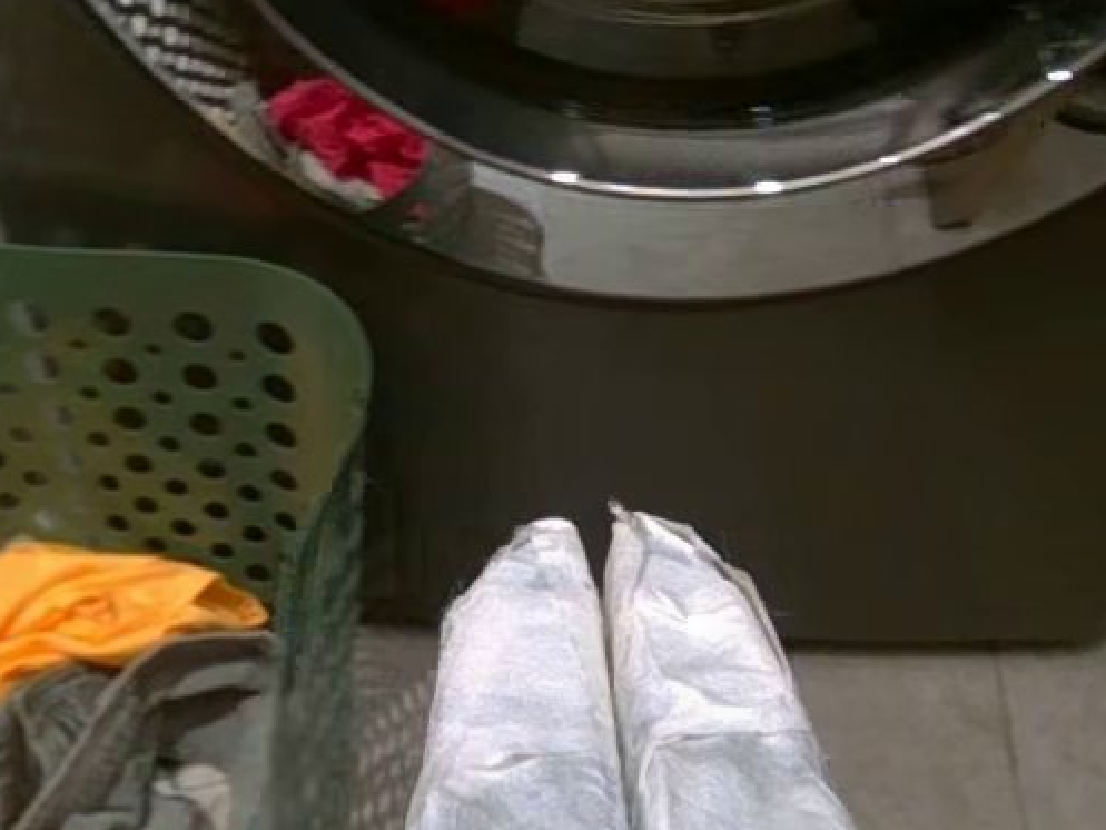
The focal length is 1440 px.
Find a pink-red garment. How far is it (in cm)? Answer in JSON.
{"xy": [370, 152], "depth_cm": 60.0}
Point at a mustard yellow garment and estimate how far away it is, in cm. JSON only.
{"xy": [43, 608], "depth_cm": 74.7}
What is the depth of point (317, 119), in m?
0.592
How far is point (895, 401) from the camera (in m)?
0.712
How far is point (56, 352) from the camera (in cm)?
70.1
